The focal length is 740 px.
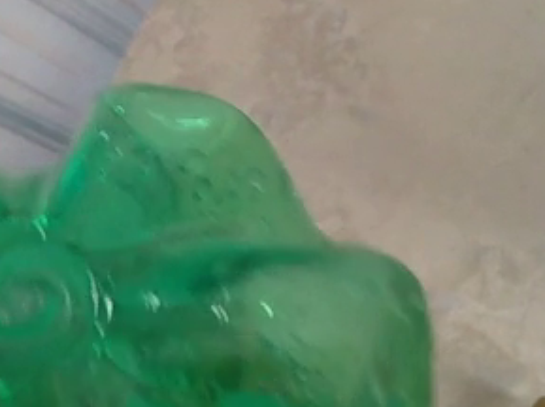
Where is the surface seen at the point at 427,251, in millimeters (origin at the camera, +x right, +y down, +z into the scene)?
(82, 25, 410)

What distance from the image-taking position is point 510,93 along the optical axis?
409 millimetres

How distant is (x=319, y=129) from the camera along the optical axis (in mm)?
484

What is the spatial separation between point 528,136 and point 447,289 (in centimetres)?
8.9

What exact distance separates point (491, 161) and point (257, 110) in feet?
0.588

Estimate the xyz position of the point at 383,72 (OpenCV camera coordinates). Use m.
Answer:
(0.068, -0.082, 0.467)

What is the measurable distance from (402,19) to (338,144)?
0.289 ft

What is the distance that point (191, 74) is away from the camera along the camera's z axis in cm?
58.4

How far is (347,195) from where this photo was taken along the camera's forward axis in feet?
1.487

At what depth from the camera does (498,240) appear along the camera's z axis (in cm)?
38.8

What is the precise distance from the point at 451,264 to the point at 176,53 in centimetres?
31.1

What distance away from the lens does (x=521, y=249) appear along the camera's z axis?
14.92 inches

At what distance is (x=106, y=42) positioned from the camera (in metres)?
0.714

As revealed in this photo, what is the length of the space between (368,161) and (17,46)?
37.6cm

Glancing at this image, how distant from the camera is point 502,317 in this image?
37.4 centimetres

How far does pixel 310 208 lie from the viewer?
1.531ft

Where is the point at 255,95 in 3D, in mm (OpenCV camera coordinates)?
(-13, -78, 531)
